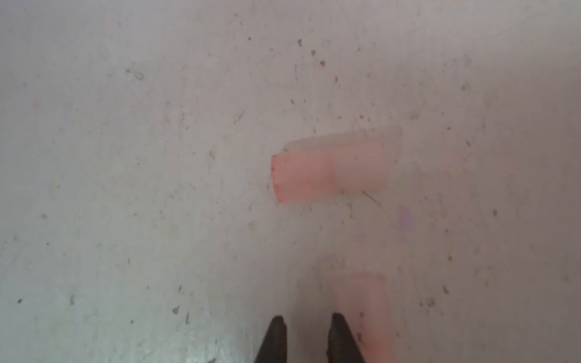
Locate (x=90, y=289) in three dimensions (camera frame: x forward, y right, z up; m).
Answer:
(0.117, -0.070, -0.035)

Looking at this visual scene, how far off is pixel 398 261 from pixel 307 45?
0.078 meters

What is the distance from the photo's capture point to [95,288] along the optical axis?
11.7 centimetres

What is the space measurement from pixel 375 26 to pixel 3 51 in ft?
0.475

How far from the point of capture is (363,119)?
109mm

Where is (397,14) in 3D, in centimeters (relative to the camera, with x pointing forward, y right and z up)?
(10.9, 3.9, 5.7)

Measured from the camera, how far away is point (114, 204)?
0.117 meters

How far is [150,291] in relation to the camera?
115 millimetres

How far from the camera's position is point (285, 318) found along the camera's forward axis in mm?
110

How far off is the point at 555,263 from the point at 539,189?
0.88 inches

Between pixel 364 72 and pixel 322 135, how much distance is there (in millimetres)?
26

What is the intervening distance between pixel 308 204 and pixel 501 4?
3.78 inches

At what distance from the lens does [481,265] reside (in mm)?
104

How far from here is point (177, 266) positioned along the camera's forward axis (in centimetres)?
11.4

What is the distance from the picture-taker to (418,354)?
4.14 inches

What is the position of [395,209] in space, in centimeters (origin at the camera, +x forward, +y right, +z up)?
(10.7, 3.6, -0.8)

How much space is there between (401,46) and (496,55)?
0.108 feet

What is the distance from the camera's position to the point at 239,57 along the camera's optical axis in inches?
4.50
